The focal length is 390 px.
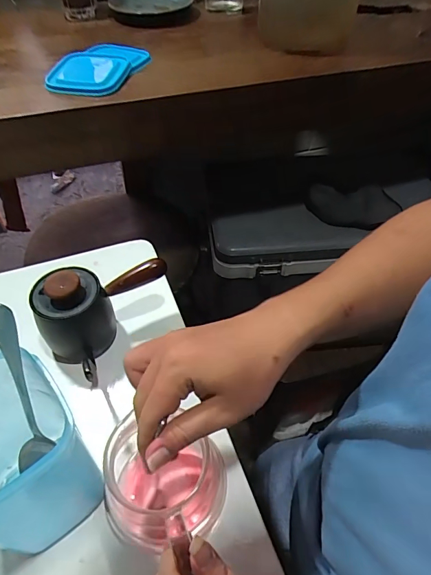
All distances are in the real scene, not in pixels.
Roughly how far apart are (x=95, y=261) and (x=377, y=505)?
0.443 meters

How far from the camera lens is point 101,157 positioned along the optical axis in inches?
20.39

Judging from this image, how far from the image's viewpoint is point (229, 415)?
260 mm

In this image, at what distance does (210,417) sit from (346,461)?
0.107 m

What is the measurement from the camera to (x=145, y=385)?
0.279 m

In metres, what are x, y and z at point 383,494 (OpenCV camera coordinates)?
(0.102, 0.125, 0.235)

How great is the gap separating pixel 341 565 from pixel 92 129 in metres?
0.496

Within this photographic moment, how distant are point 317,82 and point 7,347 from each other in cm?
49.2

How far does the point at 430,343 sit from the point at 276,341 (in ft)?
0.309

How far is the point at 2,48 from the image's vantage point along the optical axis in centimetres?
57.3

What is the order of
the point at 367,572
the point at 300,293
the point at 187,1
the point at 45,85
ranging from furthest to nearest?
the point at 187,1 → the point at 45,85 → the point at 300,293 → the point at 367,572

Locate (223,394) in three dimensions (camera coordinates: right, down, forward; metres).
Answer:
(0.005, 0.071, 0.257)

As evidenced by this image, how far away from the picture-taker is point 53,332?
15.75 inches

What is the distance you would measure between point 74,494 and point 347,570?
0.684 ft

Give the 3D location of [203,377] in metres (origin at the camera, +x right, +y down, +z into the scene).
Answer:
(-0.008, 0.059, 0.252)

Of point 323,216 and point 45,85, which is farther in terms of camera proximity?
point 323,216

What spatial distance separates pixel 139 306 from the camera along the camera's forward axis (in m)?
0.498

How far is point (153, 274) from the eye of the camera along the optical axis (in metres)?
0.437

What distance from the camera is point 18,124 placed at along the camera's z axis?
45.1 cm

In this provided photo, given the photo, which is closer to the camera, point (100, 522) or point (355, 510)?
point (355, 510)

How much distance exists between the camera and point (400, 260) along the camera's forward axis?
309 mm

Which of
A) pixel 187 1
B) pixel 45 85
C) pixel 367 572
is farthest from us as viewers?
pixel 187 1

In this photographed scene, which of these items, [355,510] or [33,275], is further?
[33,275]
